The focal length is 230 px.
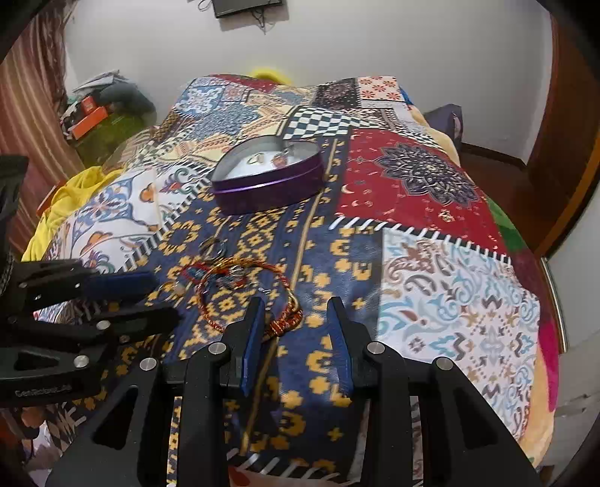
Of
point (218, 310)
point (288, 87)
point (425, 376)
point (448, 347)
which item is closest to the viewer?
point (425, 376)

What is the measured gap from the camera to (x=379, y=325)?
0.109 metres

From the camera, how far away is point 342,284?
13.0 cm

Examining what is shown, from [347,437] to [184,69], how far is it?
70.29 inches

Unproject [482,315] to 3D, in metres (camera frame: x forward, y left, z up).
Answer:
(0.096, -0.110, -0.039)

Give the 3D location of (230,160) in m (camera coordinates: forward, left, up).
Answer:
(0.217, 0.062, 0.088)

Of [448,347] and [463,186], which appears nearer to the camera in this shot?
[448,347]

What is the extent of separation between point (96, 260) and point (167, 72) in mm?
1697

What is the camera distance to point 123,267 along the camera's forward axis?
150 mm

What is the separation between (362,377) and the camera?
67mm

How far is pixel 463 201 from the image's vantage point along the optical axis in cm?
17.0

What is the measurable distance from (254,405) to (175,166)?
273 mm

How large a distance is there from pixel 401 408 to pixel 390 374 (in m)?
0.014

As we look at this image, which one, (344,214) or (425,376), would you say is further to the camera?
(344,214)

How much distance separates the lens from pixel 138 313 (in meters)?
0.103

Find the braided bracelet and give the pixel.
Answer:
(244, 289)

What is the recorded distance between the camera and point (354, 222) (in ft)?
0.507

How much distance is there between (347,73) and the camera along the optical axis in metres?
1.057
